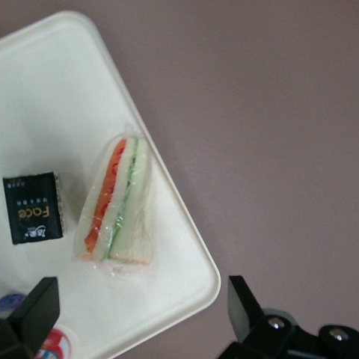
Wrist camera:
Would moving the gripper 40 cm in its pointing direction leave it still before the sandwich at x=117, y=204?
nope

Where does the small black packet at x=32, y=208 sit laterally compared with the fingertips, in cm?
Approximately 13.1 cm to the left.

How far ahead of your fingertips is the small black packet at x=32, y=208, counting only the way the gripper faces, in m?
The small black packet at x=32, y=208: 0.151 m.

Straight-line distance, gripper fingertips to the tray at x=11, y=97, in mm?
282 mm.

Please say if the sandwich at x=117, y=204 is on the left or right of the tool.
Hmm, left.

